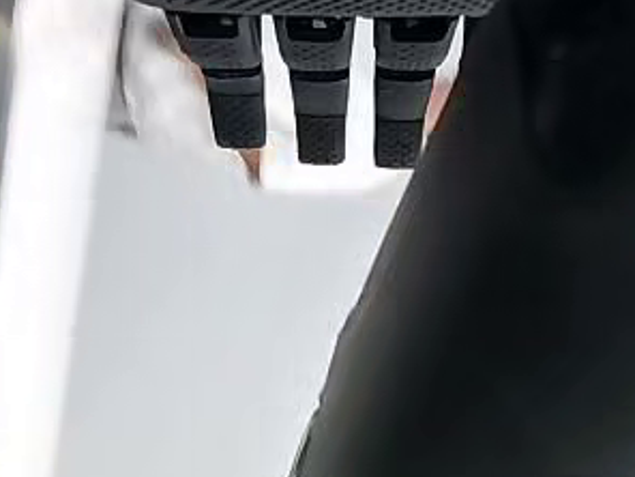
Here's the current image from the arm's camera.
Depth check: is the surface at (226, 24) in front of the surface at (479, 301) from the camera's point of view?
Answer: no
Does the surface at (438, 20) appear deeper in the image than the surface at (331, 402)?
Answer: yes
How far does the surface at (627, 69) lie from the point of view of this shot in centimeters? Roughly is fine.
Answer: 4 cm
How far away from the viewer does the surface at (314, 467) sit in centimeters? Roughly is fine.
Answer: 8 cm
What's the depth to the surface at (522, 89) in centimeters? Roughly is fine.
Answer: 5 cm
